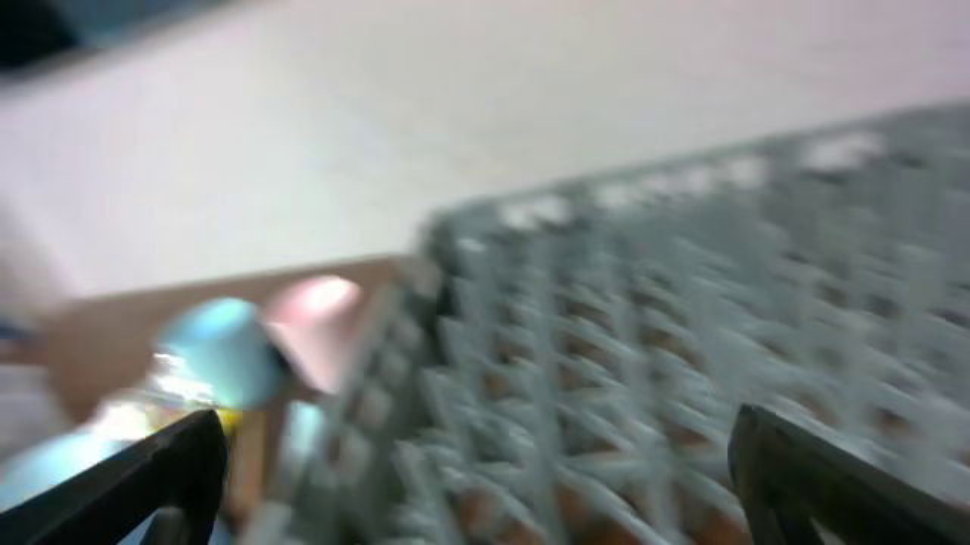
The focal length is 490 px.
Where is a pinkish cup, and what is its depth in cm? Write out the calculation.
Location: (319, 358)
Endpoints: (298, 373), (322, 277)
Size in the image = sqrt((322 - 298)^2 + (373 - 277)^2) = 99 px
Actual size: about 8.7 cm
Depth = focal length * actual size / size in the image = 490 * 8.7 / 99 = 43.1 cm
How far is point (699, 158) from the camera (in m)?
0.45
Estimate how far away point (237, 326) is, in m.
0.43
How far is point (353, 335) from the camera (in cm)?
42.4
